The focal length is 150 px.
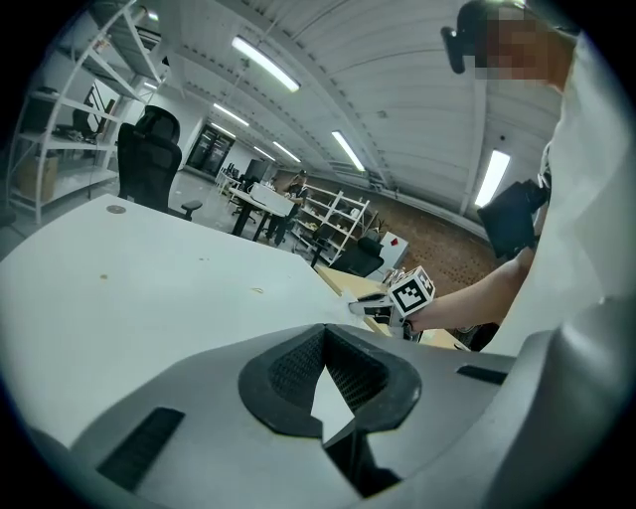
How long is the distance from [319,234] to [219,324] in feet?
12.442

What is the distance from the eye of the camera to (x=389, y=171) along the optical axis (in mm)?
3312

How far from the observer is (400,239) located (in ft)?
9.969

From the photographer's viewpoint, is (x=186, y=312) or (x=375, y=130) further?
(x=375, y=130)

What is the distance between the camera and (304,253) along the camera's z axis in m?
3.826

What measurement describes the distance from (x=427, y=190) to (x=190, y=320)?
422.0cm

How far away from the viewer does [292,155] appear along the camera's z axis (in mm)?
4827

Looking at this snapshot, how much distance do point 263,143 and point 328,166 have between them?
273.4 centimetres

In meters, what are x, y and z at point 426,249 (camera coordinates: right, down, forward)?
(2.506, -0.060, 3.170)

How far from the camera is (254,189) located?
2.127 metres

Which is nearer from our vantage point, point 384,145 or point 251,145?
point 384,145

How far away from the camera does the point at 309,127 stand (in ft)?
10.589

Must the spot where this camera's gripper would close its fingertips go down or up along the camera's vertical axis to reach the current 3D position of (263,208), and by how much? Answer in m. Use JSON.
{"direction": "up", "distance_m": 0.685}

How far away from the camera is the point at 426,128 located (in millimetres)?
1551

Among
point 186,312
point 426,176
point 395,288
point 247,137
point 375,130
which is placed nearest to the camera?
point 186,312

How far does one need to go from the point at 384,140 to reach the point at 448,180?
57.96 inches

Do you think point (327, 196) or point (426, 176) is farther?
point (327, 196)

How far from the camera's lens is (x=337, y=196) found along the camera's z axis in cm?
428.1

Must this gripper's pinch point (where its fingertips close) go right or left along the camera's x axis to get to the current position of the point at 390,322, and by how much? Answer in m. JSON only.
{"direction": "right", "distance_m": 0.138}

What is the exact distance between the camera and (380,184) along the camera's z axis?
3.849 m

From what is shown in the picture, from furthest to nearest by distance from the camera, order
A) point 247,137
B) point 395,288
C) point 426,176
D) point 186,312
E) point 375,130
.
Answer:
point 247,137 > point 426,176 > point 375,130 > point 395,288 > point 186,312

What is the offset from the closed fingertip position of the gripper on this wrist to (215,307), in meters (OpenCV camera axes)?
(-0.185, 0.040, 0.101)

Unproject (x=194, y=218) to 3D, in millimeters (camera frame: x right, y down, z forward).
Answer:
(-2263, -593, 2168)

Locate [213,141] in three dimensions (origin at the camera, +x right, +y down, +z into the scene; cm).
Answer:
(-417.5, -423.3, 425.3)

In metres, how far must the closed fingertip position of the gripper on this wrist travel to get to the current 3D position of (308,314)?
0.258

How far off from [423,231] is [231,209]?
5250 mm

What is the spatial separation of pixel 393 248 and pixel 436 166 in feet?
6.066
